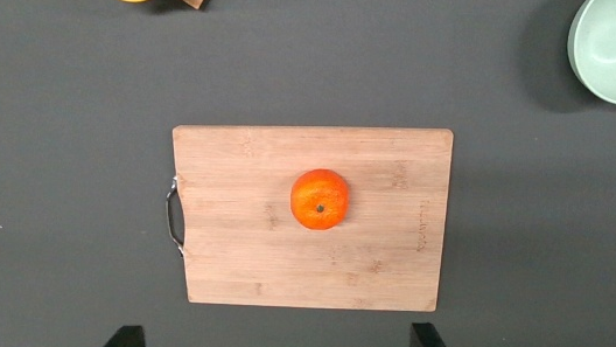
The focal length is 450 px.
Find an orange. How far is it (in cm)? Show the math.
Pixel: (319, 189)
Opposite edges: (319, 169), (319, 229)
Size in pixels = 229 − 169 = 60 px
Real size ≈ 6.7 cm
Depth = focal length × real size / size in pixels = 450 × 6.7 / 60 = 50.2 cm
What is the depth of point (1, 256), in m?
0.614
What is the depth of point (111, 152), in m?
0.562
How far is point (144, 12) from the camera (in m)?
0.511
